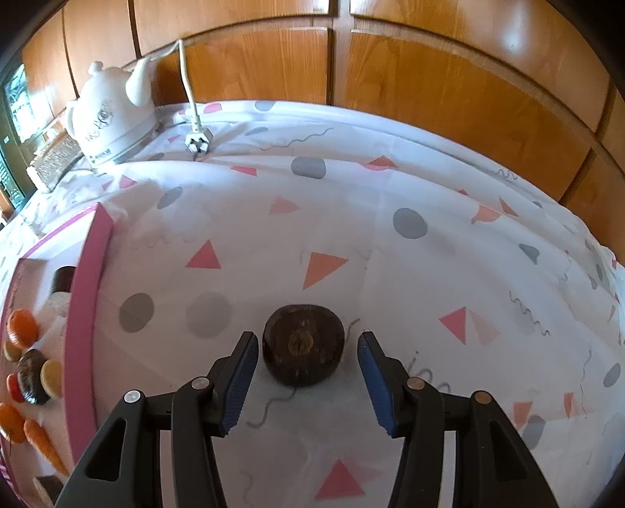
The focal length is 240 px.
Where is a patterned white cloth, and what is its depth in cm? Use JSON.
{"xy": [476, 281], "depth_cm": 15.2}
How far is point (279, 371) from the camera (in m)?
0.108
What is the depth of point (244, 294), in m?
0.145
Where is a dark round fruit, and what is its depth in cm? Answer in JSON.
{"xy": [302, 337], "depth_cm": 11.0}
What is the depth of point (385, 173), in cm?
17.5
